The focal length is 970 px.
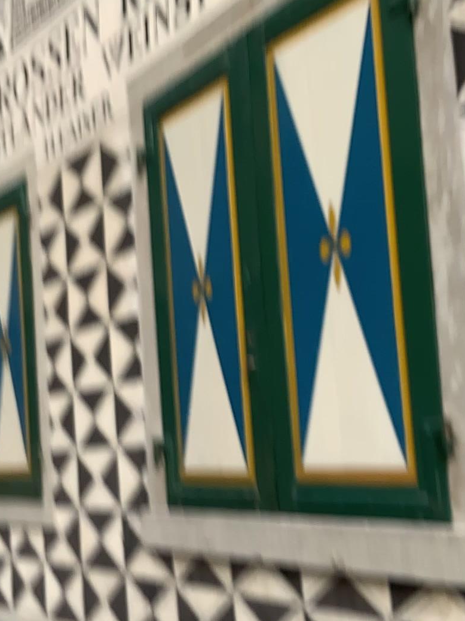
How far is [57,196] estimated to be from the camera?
4488mm

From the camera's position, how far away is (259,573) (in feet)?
10.4

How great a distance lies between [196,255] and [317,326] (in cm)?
76

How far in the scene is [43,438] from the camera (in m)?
4.53

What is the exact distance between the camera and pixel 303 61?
2982mm

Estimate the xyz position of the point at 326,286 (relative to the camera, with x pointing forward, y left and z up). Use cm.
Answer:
(286, -28, 7)

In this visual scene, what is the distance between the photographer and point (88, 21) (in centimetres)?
427

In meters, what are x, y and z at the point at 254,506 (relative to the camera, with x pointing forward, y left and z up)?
(3.19, -0.07, -0.65)

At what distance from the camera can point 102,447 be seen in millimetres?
4075

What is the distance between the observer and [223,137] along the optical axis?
10.9ft

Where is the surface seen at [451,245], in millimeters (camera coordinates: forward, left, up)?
(2474, -557, 163)

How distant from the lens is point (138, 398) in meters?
3.88

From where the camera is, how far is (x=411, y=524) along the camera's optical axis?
2574mm

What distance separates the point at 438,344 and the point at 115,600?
2.13 metres

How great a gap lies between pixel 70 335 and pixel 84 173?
71 cm

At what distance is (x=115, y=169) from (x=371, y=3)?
158 centimetres
